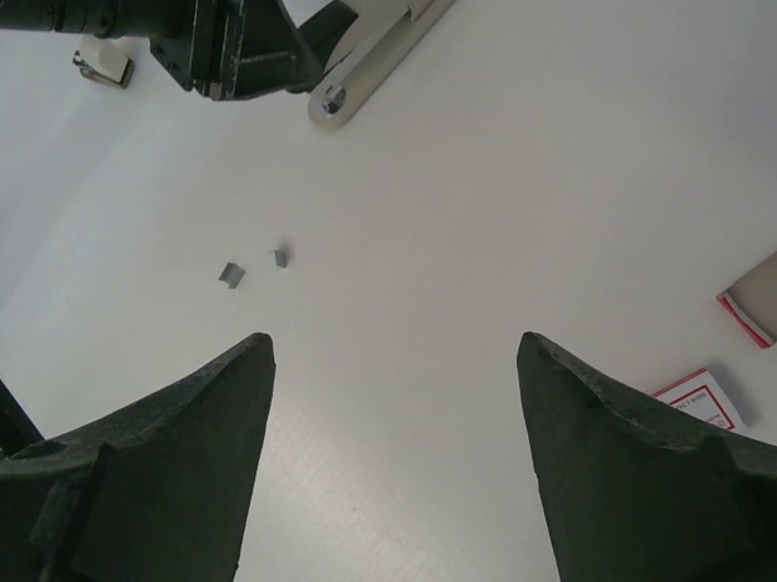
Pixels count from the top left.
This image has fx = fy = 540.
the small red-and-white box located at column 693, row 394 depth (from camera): 11.8 inches
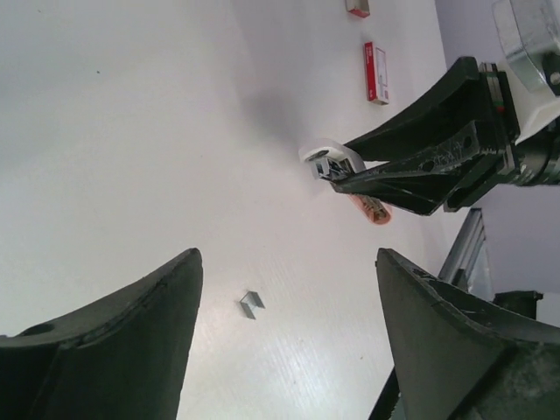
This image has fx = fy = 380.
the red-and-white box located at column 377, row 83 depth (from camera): 17.5 inches
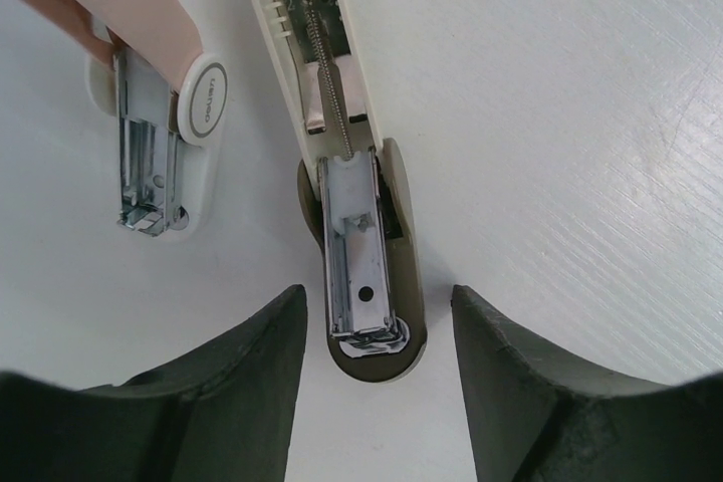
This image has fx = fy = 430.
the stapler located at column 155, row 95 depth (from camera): 4.5 inches
